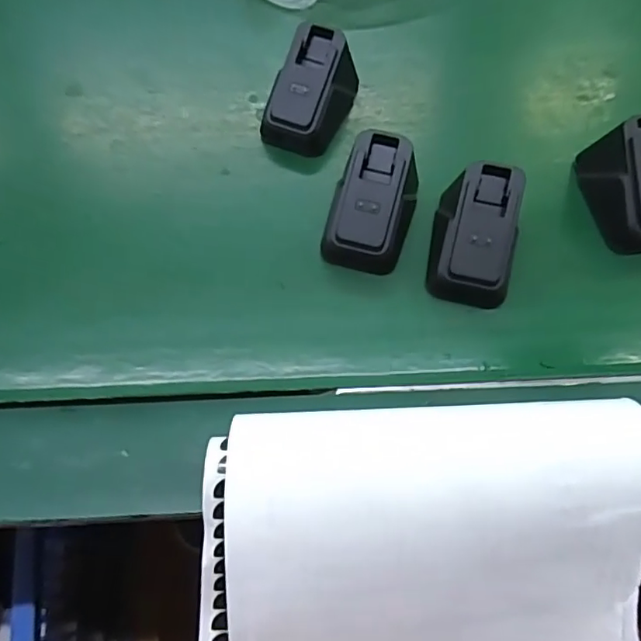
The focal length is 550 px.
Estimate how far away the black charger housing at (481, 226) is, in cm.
28.1
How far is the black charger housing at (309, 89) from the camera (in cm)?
32.2
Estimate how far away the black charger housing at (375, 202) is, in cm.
28.9
